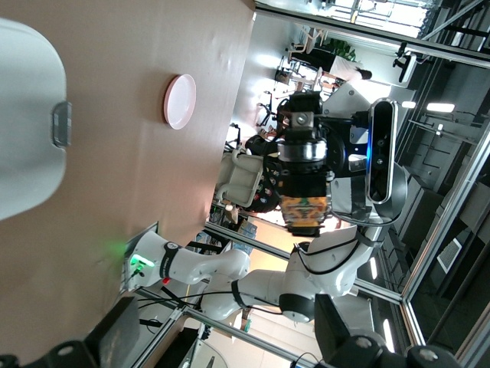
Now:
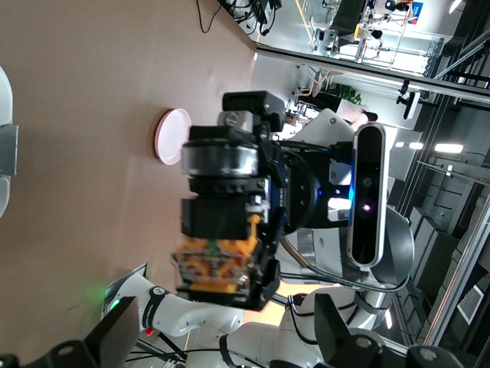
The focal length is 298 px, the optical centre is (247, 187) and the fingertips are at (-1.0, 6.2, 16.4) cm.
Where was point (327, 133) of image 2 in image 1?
[347, 103]
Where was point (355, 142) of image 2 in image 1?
[372, 112]
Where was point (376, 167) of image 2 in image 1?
[387, 132]
